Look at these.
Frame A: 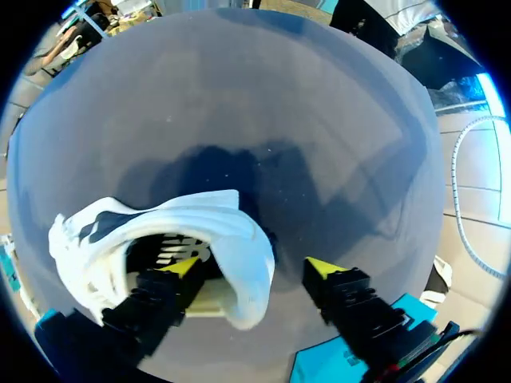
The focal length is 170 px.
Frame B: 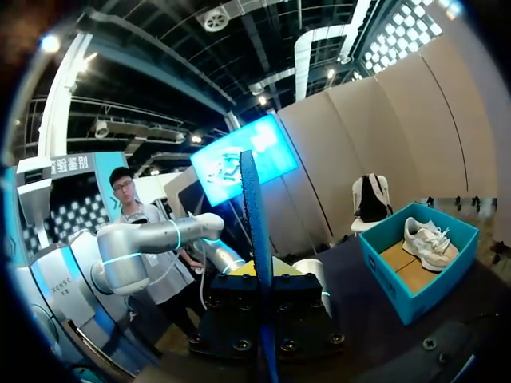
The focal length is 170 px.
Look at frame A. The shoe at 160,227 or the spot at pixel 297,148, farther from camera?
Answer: the spot at pixel 297,148
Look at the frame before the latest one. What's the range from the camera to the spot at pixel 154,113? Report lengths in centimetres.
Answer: 15.3 centimetres
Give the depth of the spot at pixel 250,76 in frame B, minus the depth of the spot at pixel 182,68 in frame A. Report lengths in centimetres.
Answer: 436.5 centimetres
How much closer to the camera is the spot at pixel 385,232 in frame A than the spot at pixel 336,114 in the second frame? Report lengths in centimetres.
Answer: 143.0 centimetres
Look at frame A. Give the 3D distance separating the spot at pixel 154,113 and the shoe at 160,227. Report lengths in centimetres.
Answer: 14.4 centimetres
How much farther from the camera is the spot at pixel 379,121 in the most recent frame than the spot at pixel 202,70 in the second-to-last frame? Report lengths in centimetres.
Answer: 139.2 centimetres
